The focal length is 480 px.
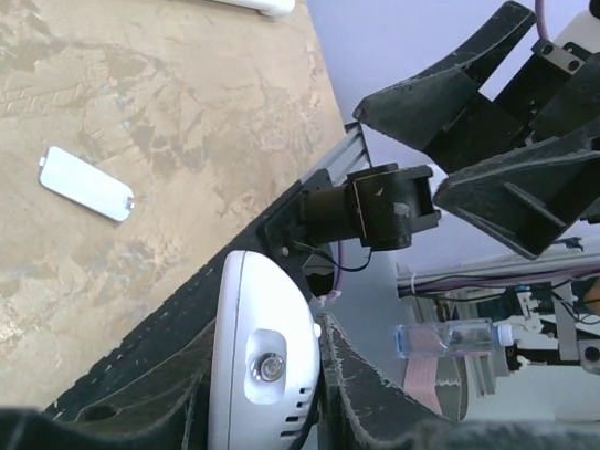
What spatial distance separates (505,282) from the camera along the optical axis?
0.809 meters

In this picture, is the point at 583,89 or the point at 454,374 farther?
the point at 454,374

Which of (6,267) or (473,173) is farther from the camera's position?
(6,267)

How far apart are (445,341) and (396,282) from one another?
0.136 m

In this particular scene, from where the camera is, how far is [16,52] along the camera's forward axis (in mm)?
276

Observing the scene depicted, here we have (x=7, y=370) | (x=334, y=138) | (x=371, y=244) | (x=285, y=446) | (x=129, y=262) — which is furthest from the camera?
(x=334, y=138)

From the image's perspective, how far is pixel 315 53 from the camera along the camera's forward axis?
2.264 feet

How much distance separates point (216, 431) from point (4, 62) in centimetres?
27.3

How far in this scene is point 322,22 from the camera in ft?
2.487

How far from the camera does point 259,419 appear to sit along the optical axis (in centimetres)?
7.9

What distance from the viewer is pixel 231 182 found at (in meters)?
0.446

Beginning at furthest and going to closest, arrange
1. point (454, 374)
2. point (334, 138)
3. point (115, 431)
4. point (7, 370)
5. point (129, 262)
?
point (454, 374)
point (334, 138)
point (129, 262)
point (7, 370)
point (115, 431)

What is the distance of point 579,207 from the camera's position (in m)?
0.234

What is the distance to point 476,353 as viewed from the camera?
0.741 m

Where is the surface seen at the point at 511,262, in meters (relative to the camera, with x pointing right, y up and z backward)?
(0.357, -0.063, -0.794)

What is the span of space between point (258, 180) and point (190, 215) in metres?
0.120

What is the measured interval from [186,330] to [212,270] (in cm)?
5.9

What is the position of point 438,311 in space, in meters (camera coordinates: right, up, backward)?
(0.313, -0.195, -1.065)

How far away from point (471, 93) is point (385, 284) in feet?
1.770

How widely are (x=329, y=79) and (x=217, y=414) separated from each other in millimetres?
762

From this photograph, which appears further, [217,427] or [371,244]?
[371,244]

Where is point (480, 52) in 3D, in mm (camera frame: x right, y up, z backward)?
(105, 100, -277)

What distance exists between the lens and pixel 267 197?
0.504 meters
